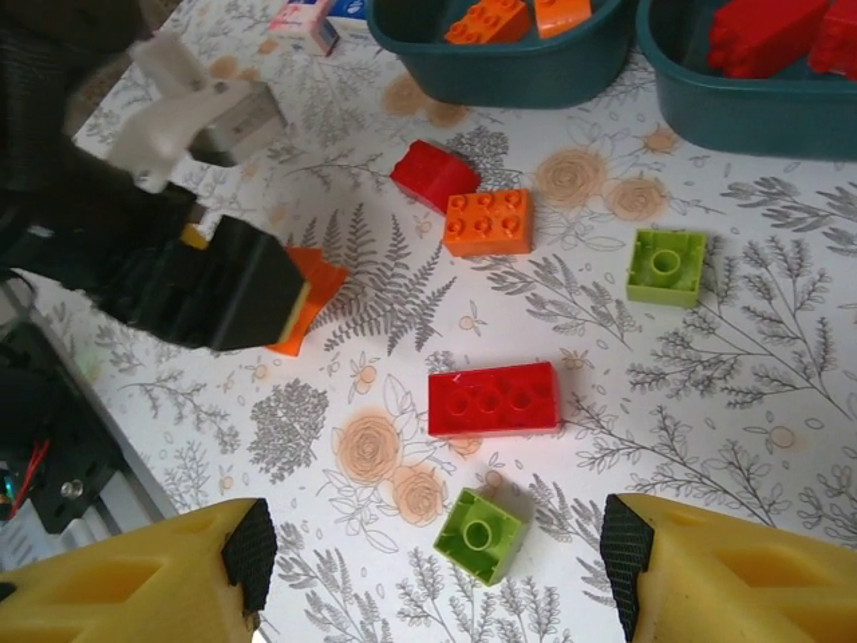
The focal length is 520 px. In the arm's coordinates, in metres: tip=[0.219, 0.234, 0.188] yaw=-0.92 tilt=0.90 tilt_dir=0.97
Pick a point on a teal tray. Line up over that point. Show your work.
Teal tray: pixel (564, 70)
Where the gripper would land: (576, 532)
Error right in the image ≈ 0.028 m (as if seen from straight overhead; perspective puts the point's pixel left of the landing spot)
Error up in the image ≈ 0.234 m
Image right, in the arm's axes = (cos(yaw), sin(yaw)) = (cos(-0.92), sin(-0.92)) = (0.606, -0.796)
Image up, in the arm's axes = (-sin(yaw), cos(yaw)) = (0.796, 0.606)
Move = error right · image right + error up · image up = 0.028 · (0.606, -0.796) + 0.234 · (0.796, 0.606) = (0.203, 0.120) m
Target = tip + move = (0.219, 0.234) + (0.203, 0.120) = (0.422, 0.354) m
Length of the move = √(0.203² + 0.120²) = 0.236 m
Lined up to begin with (within 0.02 m)? 0.236 ≥ 0.02, so no
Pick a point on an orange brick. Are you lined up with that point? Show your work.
Orange brick: pixel (486, 221)
Where the gripper would land: (576, 532)
Error right in the image ≈ -0.026 m
Error up in the image ≈ 0.161 m
Image right, in the arm's axes = (cos(yaw), sin(yaw)) = (cos(-0.92), sin(-0.92)) = (0.606, -0.796)
Image up, in the arm's axes = (-sin(yaw), cos(yaw)) = (0.796, 0.606)
Move = error right · image right + error up · image up = -0.026 · (0.606, -0.796) + 0.161 · (0.796, 0.606) = (0.112, 0.118) m
Target = tip + move = (0.219, 0.234) + (0.112, 0.118) = (0.331, 0.352) m
Length of the move = √(0.112² + 0.118²) = 0.163 m
Lined up (within 0.02 m)? 0.163 ≥ 0.02, so no
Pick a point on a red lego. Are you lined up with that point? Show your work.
Red lego: pixel (510, 401)
Where the gripper would land: (576, 532)
Error right in the image ≈ -0.022 m
Error up in the image ≈ 0.059 m
Image right, in the arm's axes = (cos(yaw), sin(yaw)) = (cos(-0.92), sin(-0.92)) = (0.606, -0.796)
Image up, in the arm's axes = (-sin(yaw), cos(yaw)) = (0.796, 0.606)
Move = error right · image right + error up · image up = -0.022 · (0.606, -0.796) + 0.059 · (0.796, 0.606) = (0.034, 0.053) m
Target = tip + move = (0.219, 0.234) + (0.034, 0.053) = (0.253, 0.287) m
Length of the move = √(0.034² + 0.053²) = 0.063 m
Lined up (within 0.02 m)? 0.063 ≥ 0.02, so no
